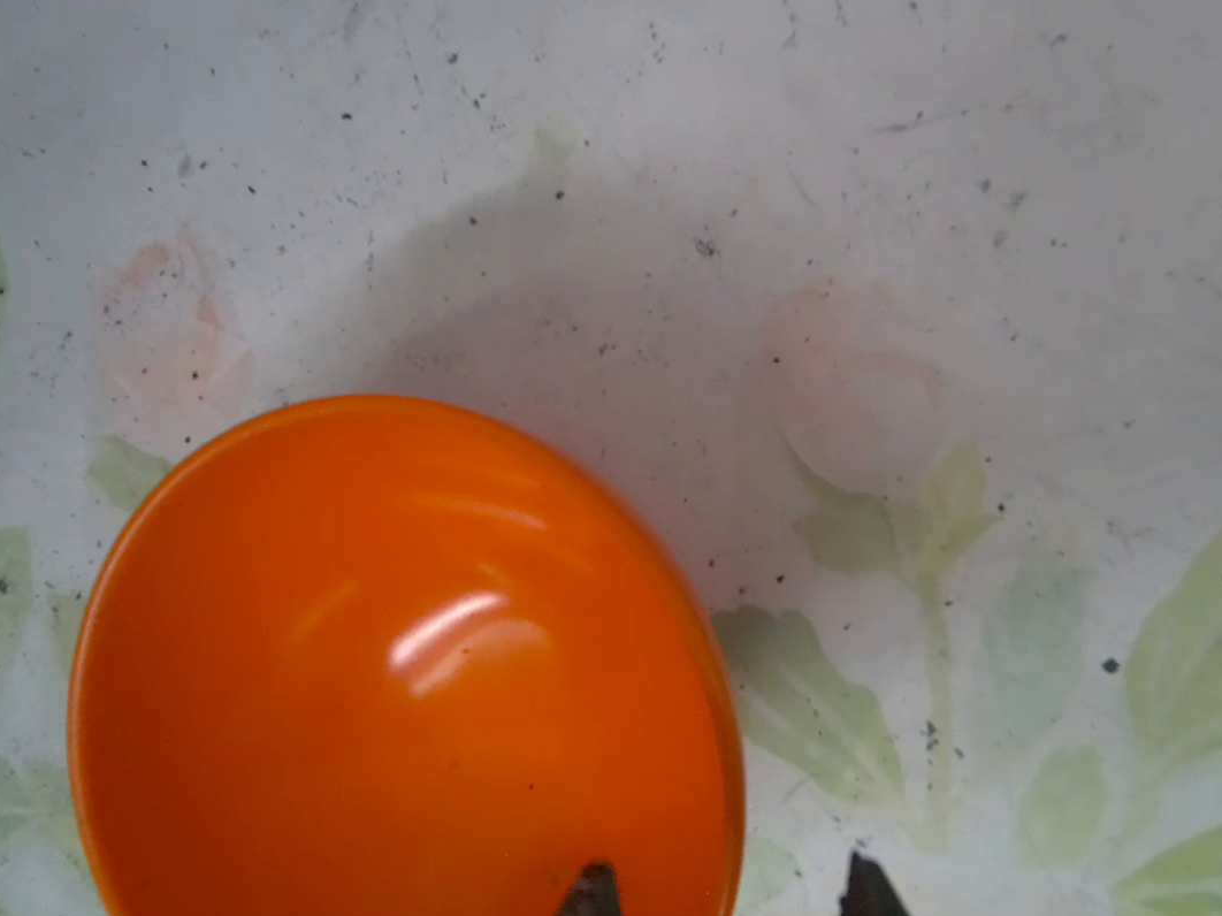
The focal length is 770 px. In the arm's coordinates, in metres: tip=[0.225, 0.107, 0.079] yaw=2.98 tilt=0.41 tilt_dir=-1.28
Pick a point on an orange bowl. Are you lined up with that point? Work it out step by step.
Orange bowl: at (399, 703)
Going straight down, the gripper lands at: (782, 682)
Offset right in the image ≈ -0.080 m
Offset up in the image ≈ -0.003 m
Image right, in the arm's axes = (cos(yaw), sin(yaw)) = (cos(2.98), sin(2.98)) = (-0.987, 0.161)
Image up, in the arm's axes = (-sin(yaw), cos(yaw)) = (-0.161, -0.987)
Move = offset right × image right + offset up × image up = -0.080 × (-0.987, 0.161) + (-0.003) × (-0.161, -0.987) = (0.079, -0.010) m
Target = tip + move = (0.225, 0.107) + (0.079, -0.010) = (0.304, 0.097) m
Distance to move = √(0.079² + (-0.010)²) = 0.080 m
Lined up (within 0.02 m)? 0.080 ≥ 0.02, so no
